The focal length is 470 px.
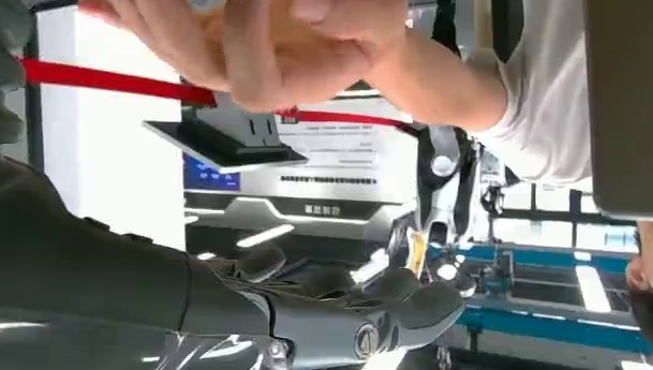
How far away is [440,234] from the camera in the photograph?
1.960 metres

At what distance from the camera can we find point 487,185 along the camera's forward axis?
4579 mm

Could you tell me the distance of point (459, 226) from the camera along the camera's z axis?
6.445 ft

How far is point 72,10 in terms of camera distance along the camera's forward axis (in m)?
3.250

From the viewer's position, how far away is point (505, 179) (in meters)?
4.366
